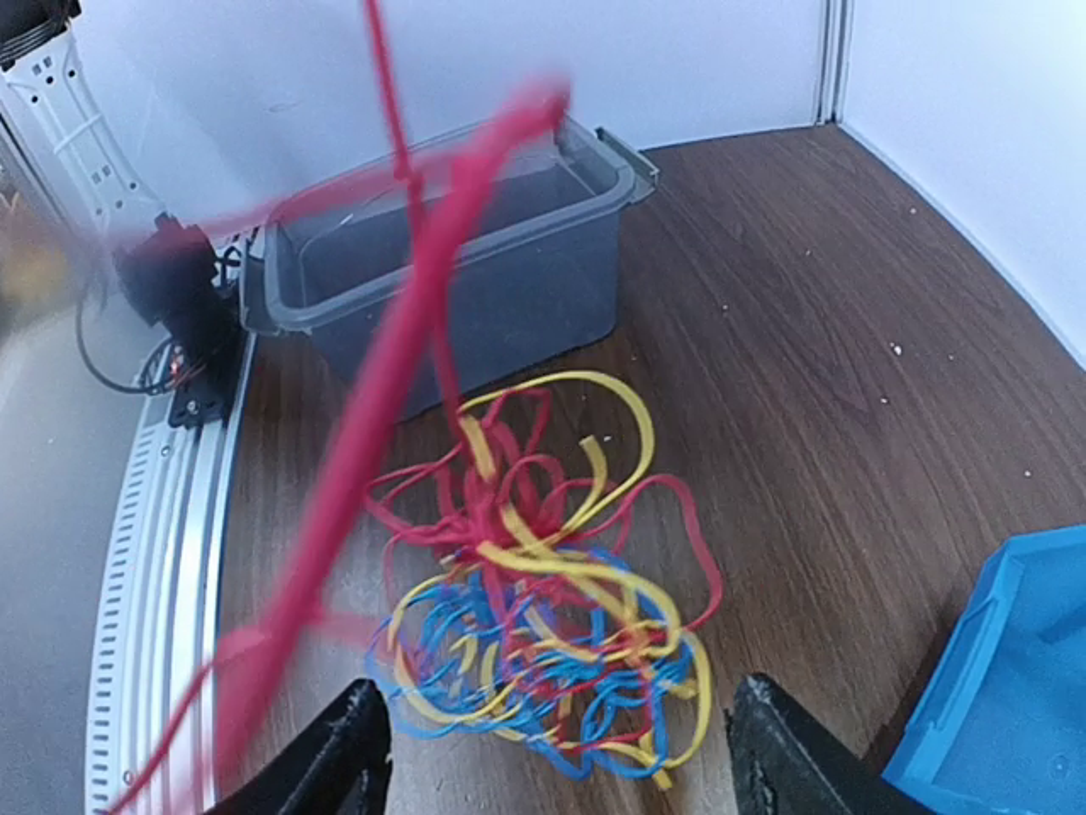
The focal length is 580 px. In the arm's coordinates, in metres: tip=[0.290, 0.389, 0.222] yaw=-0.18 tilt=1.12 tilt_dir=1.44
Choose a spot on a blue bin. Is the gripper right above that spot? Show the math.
Blue bin: pixel (993, 742)
Going straight down, the gripper lands at: (608, 776)
Gap right in the picture ≈ 0.215 m
Gap up in the picture ≈ -0.024 m, after correcting for the viewing angle (in raw pixels, the point is above the landing spot)
Picture right, in the arm's axes = (cos(yaw), sin(yaw)) = (cos(-0.18), sin(-0.18)) = (0.984, -0.179)
Picture up, in the arm's axes = (-sin(yaw), cos(yaw)) = (0.179, 0.984)
Move = gap right × picture right + gap up × picture up = 0.215 × (0.984, -0.179) + (-0.024) × (0.179, 0.984) = (0.207, -0.062) m
Goal = tip + move = (0.290, 0.389) + (0.207, -0.062) = (0.497, 0.327) m
Length of the move = √(0.207² + (-0.062)²) = 0.216 m
Lined up (within 0.02 m)? 0.216 ≥ 0.02, so no
